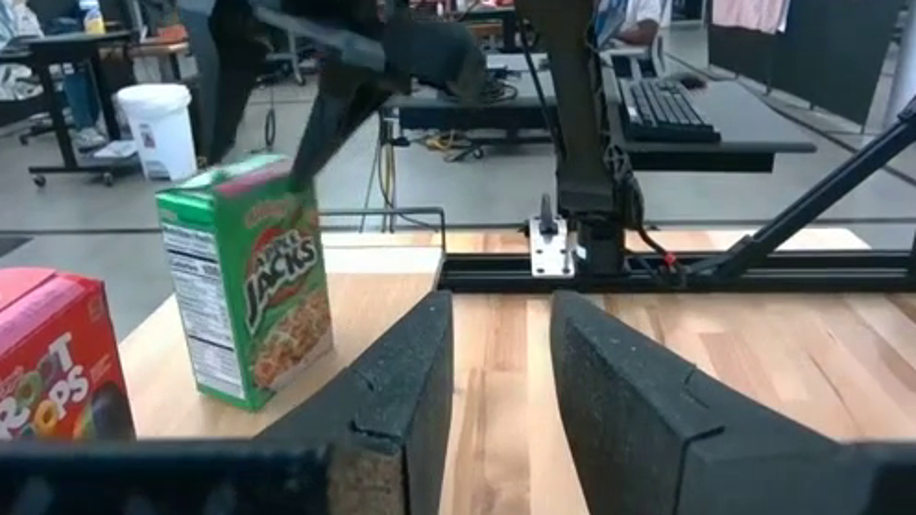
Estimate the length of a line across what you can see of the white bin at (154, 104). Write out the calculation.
Physical size ≈ 59.4 cm
Edges: (152, 85), (161, 177)
Apparent size = √((161 − 152)² + (177 − 85)²) = 92 px
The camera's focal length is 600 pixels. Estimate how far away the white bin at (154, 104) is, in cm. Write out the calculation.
Distance from the camera = focal length × physical size ÷ apparent size = 600 × 59.4 ÷ 92 = 387.4 cm
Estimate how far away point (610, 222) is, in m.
0.686
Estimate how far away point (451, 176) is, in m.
3.746
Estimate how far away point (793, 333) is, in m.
0.603
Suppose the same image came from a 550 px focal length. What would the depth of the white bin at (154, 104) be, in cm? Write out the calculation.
Distance from the camera = focal length × physical size ÷ apparent size = 550 × 59.4 ÷ 92 = 355.1 cm
